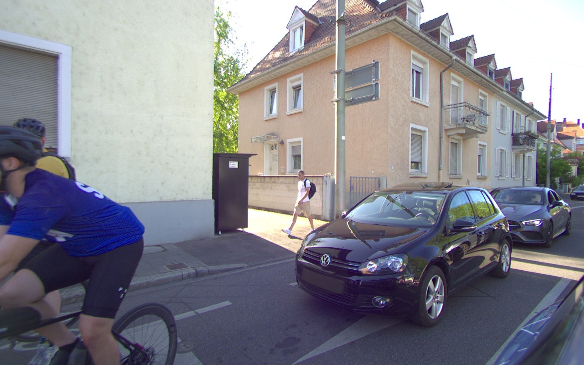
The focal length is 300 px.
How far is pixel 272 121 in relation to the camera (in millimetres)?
17959

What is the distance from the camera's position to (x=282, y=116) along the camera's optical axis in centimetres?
1726

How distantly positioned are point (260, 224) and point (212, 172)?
2.43m

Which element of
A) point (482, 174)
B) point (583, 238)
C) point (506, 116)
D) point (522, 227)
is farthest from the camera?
point (506, 116)

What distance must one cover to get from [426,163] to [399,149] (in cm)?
260

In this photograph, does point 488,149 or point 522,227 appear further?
point 488,149

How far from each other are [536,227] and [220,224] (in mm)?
7386

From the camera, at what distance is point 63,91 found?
5356 millimetres

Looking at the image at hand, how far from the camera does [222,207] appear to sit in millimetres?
7420

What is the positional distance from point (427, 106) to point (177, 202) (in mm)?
12218

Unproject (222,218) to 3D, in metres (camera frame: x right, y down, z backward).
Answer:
(-1.61, 0.94, -7.43)

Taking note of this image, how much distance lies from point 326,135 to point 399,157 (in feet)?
12.0

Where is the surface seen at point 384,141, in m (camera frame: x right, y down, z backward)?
(3.93, -1.46, -12.28)

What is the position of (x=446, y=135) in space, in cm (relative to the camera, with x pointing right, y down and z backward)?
(815, -216, -1550)

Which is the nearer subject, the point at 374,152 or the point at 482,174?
the point at 374,152

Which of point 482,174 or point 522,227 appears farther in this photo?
point 482,174

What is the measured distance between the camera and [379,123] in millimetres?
12439

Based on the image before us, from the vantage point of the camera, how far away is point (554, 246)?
278 inches

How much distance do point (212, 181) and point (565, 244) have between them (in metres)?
8.72

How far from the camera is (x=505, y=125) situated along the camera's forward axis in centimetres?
2241

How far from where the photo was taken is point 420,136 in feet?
46.5

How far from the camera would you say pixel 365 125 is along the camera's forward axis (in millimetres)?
12979

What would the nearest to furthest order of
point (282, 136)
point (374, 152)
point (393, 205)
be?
point (393, 205) → point (374, 152) → point (282, 136)
